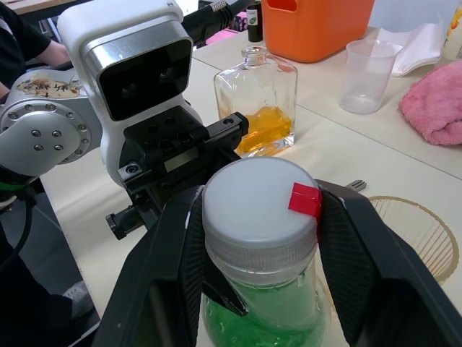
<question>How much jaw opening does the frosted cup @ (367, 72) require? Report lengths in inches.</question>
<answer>approx. 2.4 inches</answer>
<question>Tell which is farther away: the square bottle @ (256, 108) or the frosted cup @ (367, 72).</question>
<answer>the frosted cup</answer>
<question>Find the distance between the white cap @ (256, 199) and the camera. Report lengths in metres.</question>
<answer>approx. 0.084 metres</answer>
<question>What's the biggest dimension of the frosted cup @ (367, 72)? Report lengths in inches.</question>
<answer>approx. 4.3 inches</answer>
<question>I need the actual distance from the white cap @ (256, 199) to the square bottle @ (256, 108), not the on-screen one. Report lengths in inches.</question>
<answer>approx. 10.9 inches</answer>
